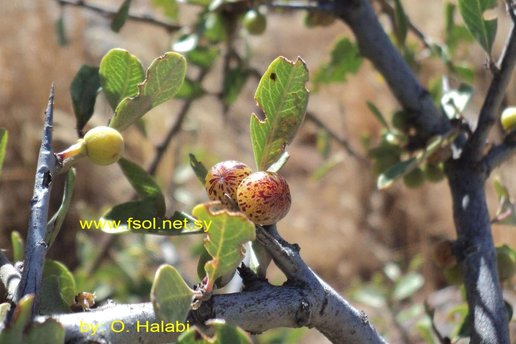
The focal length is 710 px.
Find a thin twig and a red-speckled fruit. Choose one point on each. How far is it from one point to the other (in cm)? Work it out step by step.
Thin twig: at (40, 214), depth ~ 11.9 cm
Red-speckled fruit: at (264, 197), depth ~ 12.3 cm
Gap across the image ~ 3.8 cm
Depth gap = 12.3 - 11.9 = 0.4 cm
Distance = sqrt(gap across the image**2 + depth gap**2) = sqrt(3.8**2 + 0.4**2) = 3.8 cm
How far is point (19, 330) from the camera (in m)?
0.10
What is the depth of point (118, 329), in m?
0.11
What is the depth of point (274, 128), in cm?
13.3
